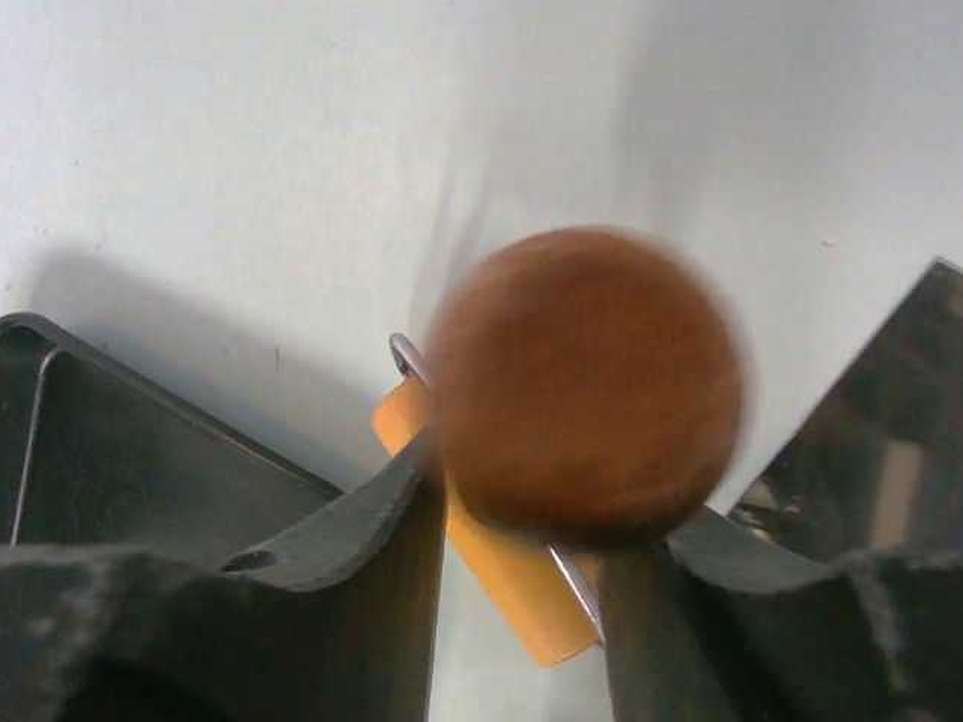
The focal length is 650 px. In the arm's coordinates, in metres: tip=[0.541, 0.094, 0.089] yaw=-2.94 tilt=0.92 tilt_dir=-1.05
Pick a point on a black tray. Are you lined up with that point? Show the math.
Black tray: pixel (95, 462)
Where the gripper would land if lowered vertically: (598, 409)
Error right in the image ≈ -0.251 m
Error up in the image ≈ -0.035 m
Image right, in the arm's axes = (cos(yaw), sin(yaw)) = (cos(-2.94), sin(-2.94)) = (-0.980, -0.200)
Image up, in the arm's axes = (-sin(yaw), cos(yaw)) = (0.200, -0.980)
Move = error right * image right + error up * image up = -0.251 * (-0.980, -0.200) + (-0.035) * (0.200, -0.980) = (0.239, 0.085) m
Goal = tip + move = (0.541, 0.094) + (0.239, 0.085) = (0.780, 0.179) m
Length of the move = sqrt(0.239^2 + 0.085^2) = 0.254 m
Lined up (within 0.02 m)? 0.254 >= 0.02, so no
